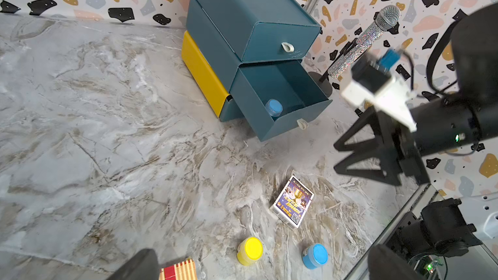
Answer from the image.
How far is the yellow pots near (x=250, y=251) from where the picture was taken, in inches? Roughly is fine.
Around 13 in.
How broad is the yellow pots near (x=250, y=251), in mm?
Around 44 mm.
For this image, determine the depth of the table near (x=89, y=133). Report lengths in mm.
Around 355 mm.
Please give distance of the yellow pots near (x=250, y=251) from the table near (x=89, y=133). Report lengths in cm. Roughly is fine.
Around 31 cm.
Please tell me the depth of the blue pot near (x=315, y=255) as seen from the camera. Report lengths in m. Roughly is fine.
Around 0.37 m.
